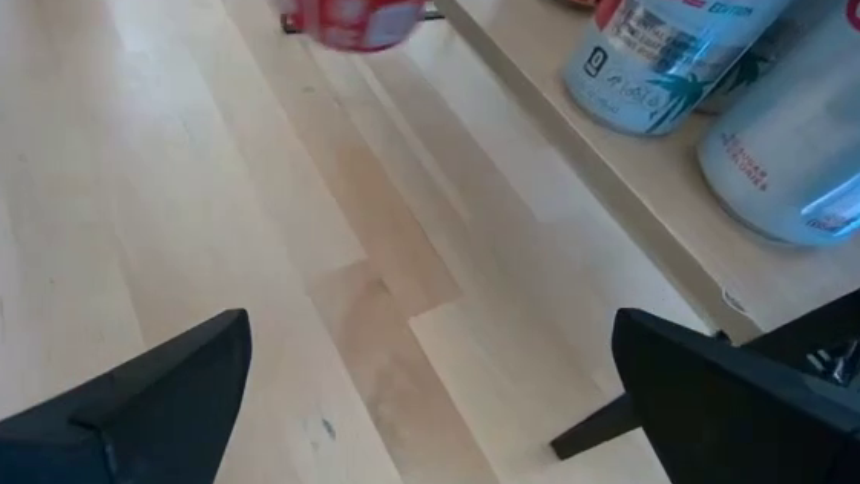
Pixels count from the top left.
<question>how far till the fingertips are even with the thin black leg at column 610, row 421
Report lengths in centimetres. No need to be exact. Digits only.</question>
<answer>10</answer>
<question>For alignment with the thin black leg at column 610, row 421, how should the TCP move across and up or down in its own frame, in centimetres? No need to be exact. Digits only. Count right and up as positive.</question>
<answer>(10, -11)</answer>
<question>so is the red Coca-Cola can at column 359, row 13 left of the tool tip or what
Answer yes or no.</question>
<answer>Yes</answer>
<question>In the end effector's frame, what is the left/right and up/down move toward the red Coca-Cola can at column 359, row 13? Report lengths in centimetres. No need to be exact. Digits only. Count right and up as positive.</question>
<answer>(-2, 7)</answer>
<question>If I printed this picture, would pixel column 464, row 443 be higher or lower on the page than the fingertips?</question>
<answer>Lower</answer>
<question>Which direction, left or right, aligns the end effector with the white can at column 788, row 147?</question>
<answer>right</answer>
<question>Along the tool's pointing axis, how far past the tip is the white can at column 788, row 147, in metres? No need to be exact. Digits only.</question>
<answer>0.07</answer>
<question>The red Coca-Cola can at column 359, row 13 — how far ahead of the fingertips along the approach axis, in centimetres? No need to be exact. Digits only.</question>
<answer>11</answer>
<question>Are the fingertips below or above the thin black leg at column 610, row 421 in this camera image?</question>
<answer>Above</answer>
